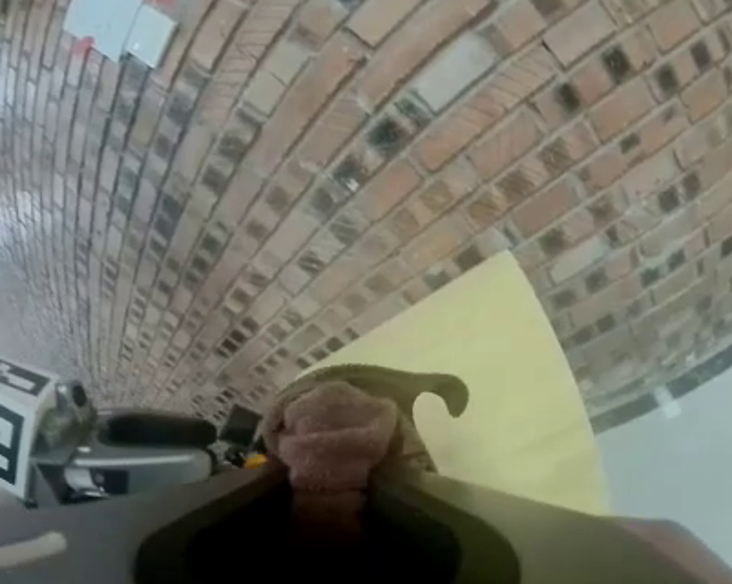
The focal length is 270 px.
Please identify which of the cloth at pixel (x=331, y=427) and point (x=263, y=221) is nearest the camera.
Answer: the cloth at pixel (x=331, y=427)
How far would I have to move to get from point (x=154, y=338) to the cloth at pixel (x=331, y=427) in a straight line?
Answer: around 100.0 centimetres
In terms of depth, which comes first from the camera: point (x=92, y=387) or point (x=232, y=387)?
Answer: point (x=232, y=387)
